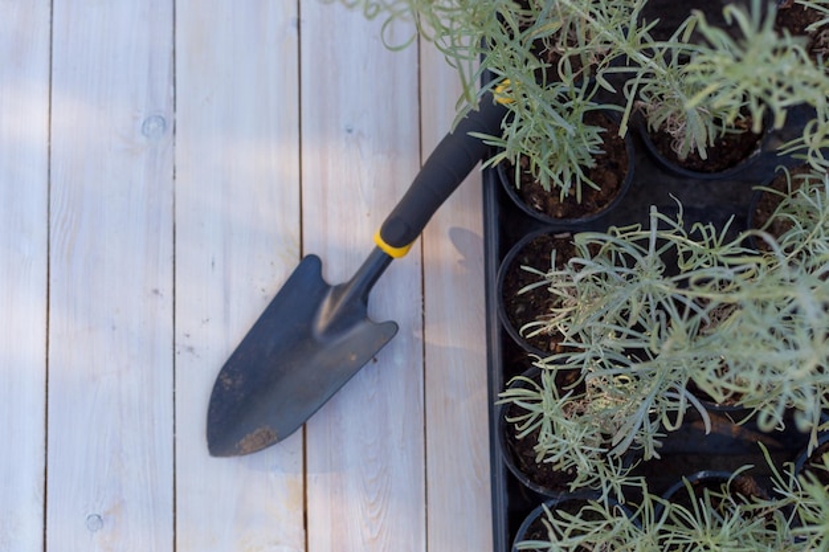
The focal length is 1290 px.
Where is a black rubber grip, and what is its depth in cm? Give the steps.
Location: (442, 174)
Opposite edges: (388, 244), (497, 102)
Size in pixels = sqrt((497 - 388)^2 + (244 - 102)^2) = 179 px
Actual size ≈ 11.7 cm
Distance from the camera = focal length * actual size / size in pixels = 1290 * 11.7 / 179 = 84.3 cm
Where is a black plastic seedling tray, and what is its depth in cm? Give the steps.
Location: (627, 213)
Opposite edges: (503, 551), (797, 110)
Size in pixels = sqrt((797 - 503)^2 + (551 - 110)^2) = 530 px
Actual size ≈ 35.3 cm
Distance from the camera = focal length * actual size / size in pixels = 1290 * 35.3 / 530 = 85.9 cm
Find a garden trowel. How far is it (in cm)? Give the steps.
Location: (331, 314)
Opposite edges: (215, 454), (501, 105)
Size in pixels = sqrt((501 - 215)^2 + (454 - 105)^2) = 451 px
Actual size ≈ 31.6 cm
Distance from the camera = focal length * actual size / size in pixels = 1290 * 31.6 / 451 = 90.4 cm
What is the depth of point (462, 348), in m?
0.916
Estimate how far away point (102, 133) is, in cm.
91.9
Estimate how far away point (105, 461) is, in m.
0.901
